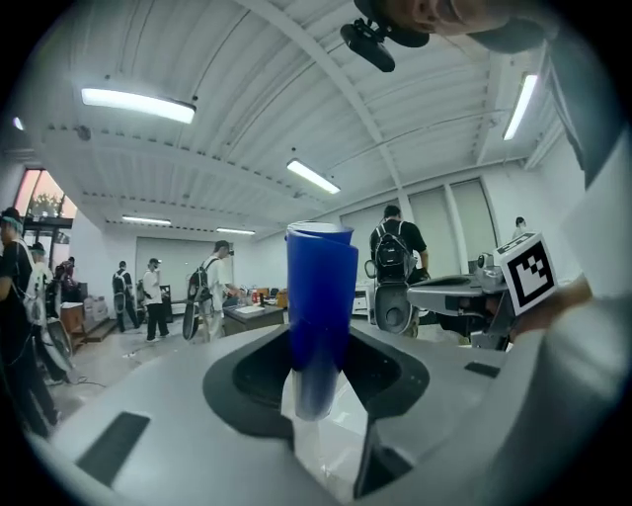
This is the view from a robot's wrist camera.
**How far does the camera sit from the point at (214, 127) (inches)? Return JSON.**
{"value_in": 52.1}

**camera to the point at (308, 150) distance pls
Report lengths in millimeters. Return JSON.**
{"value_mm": 2061}

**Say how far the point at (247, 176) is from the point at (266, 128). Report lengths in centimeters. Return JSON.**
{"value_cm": 94.0}

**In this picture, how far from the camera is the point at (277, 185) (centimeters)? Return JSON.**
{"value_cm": 278.0}

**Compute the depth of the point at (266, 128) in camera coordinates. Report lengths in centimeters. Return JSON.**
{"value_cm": 154.6}

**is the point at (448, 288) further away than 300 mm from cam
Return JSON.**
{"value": false}

